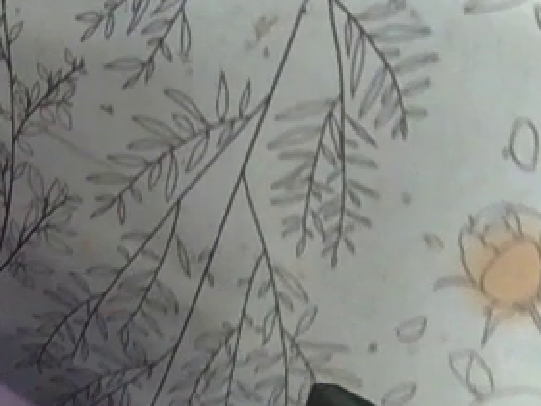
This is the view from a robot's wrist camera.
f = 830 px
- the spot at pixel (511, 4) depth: 143 mm
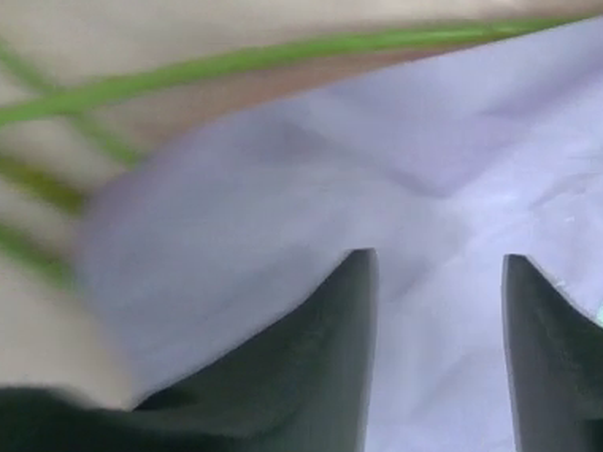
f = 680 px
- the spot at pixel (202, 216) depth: 188 mm
